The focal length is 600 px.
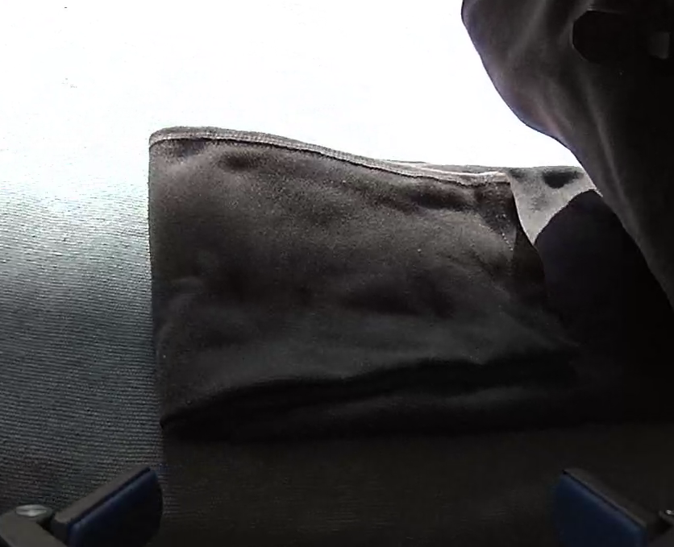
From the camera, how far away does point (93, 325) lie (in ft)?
0.677

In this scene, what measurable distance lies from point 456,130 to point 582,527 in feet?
1.014

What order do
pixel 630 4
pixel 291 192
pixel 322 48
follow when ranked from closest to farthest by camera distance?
pixel 630 4 → pixel 291 192 → pixel 322 48

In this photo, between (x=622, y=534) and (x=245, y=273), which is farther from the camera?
(x=245, y=273)

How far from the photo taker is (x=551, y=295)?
286mm

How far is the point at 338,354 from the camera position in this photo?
8.68 inches

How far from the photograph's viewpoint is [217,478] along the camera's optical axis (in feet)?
0.615

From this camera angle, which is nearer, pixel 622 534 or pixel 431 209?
pixel 622 534

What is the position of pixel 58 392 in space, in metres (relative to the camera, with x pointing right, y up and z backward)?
(-0.094, -0.038, -0.185)

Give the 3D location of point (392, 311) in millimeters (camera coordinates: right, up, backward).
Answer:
(23, -15, -246)

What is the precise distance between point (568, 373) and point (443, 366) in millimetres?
74

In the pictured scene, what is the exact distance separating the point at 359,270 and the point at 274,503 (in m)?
0.105

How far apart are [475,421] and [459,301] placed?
0.186 feet

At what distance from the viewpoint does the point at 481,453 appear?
0.228 meters

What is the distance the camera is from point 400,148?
0.346 metres

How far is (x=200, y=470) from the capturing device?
187 millimetres

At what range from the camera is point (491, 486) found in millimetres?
222

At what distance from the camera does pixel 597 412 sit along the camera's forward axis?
0.859ft

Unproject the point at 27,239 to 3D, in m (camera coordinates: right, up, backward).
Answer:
(-0.123, 0.016, -0.218)

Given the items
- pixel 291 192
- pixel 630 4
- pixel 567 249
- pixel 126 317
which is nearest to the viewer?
pixel 630 4

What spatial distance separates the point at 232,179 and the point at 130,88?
0.097 metres

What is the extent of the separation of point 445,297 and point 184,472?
135 mm

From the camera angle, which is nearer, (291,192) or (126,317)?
(126,317)
